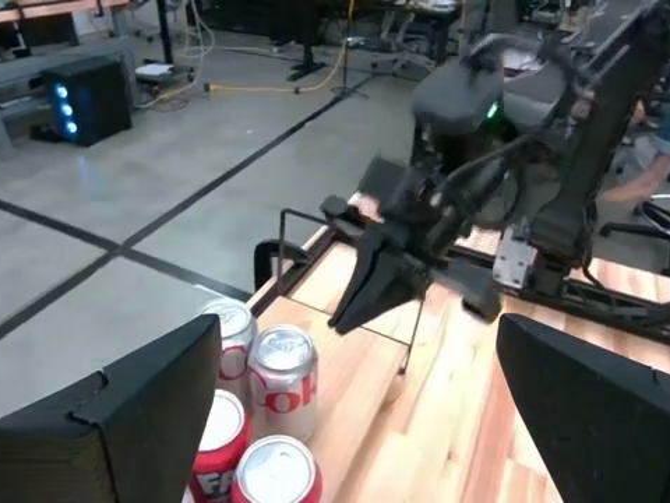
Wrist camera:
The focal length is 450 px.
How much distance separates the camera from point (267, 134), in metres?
Around 3.11m.

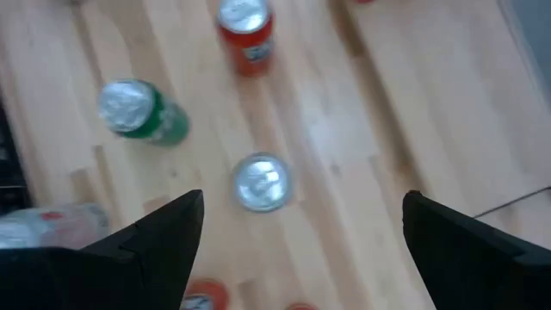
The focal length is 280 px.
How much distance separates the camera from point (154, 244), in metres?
Around 0.07m.

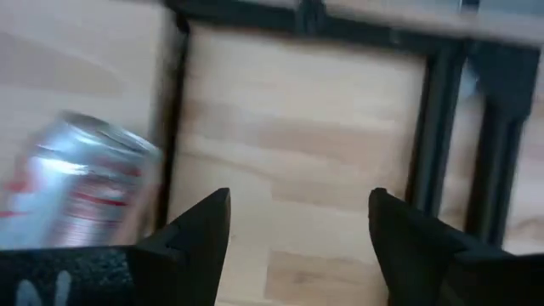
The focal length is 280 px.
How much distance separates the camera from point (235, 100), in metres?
Around 0.23m.

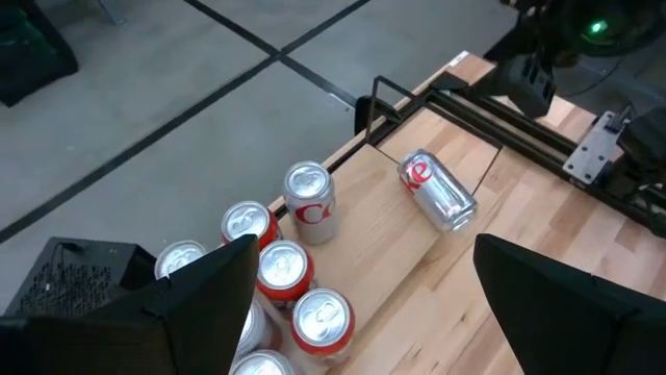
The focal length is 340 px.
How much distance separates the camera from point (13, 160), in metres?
Around 1.76m.

